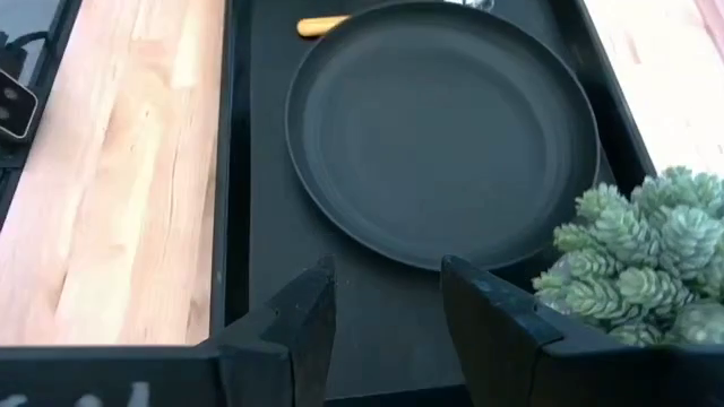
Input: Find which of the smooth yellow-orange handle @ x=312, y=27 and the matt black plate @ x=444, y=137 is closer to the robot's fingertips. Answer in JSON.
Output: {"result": "matt black plate"}
